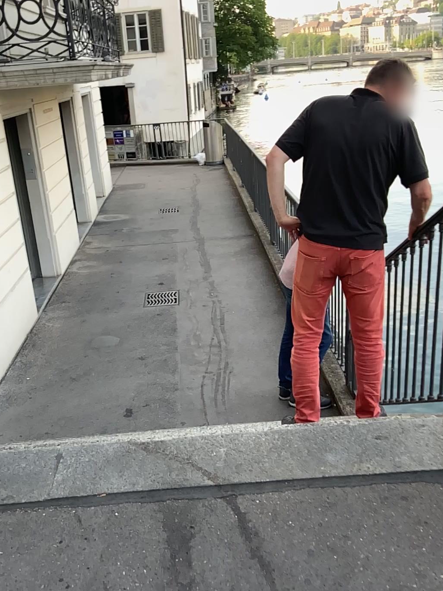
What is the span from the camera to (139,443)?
255 cm

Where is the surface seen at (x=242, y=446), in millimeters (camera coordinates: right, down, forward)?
(73, 529, 2391)

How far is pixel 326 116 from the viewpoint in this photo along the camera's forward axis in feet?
10.0

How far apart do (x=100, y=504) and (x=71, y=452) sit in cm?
37

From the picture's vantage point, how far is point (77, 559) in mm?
1920

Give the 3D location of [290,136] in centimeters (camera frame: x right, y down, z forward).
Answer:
(31, -70, 311)

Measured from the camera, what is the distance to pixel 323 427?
2.45m

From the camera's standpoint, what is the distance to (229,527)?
2025 millimetres

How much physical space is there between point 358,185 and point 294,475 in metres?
1.37

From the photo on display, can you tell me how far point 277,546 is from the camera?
1934mm

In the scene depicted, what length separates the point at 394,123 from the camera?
301 centimetres

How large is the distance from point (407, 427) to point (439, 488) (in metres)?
0.35

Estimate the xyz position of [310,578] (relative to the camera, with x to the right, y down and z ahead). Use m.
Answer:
(0.24, 0.76, 1.81)

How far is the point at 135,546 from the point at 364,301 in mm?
1673

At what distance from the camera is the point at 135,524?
2.06 meters

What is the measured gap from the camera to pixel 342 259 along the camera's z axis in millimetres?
3125
